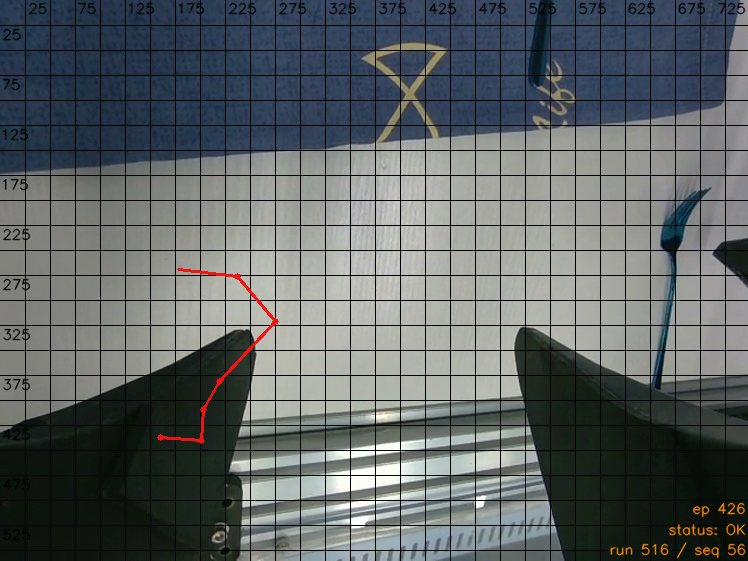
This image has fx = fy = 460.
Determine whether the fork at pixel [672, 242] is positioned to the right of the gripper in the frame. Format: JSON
{"result": true}

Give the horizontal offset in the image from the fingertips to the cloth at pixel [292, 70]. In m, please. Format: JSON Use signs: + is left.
{"left_m": 0.046}

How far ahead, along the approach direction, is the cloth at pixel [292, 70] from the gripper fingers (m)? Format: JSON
{"result_m": 0.146}

